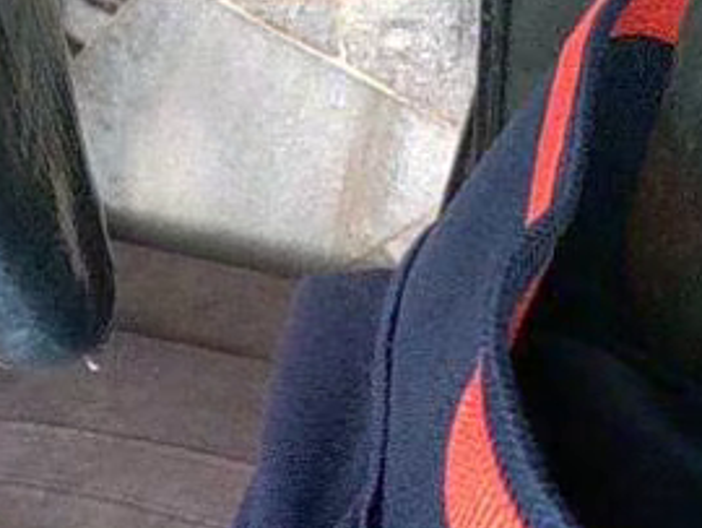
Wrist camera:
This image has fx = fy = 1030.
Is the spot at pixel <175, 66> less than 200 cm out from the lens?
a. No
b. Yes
b

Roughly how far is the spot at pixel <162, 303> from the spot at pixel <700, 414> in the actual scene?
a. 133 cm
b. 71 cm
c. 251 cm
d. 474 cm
b

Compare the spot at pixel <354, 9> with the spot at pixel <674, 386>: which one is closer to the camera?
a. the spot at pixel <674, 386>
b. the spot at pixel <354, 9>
a

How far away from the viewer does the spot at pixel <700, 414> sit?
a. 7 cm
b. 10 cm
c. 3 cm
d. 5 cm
b

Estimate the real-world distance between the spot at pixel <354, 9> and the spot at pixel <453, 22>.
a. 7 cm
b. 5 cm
a

